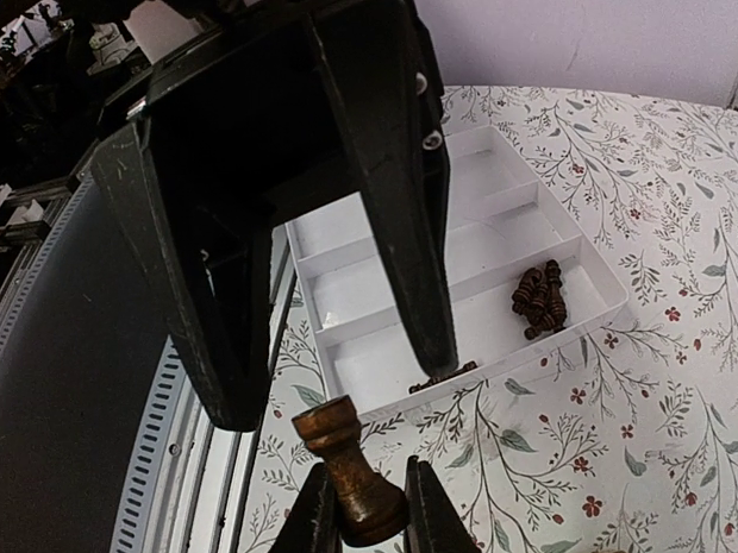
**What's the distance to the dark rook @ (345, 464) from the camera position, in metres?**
0.076m

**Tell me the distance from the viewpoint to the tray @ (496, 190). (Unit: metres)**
0.431m

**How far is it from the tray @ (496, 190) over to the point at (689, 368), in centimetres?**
27.6cm

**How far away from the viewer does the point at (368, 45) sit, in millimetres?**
74mm

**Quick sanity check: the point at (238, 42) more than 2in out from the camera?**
yes

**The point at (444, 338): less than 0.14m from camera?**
yes

